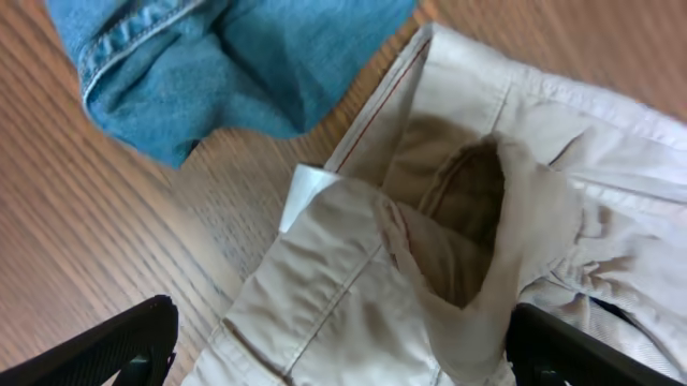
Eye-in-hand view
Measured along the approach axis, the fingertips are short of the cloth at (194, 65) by 7 cm.
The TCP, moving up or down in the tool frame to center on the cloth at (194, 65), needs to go 6 cm up.
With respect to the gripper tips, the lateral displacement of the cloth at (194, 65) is 6 cm left.
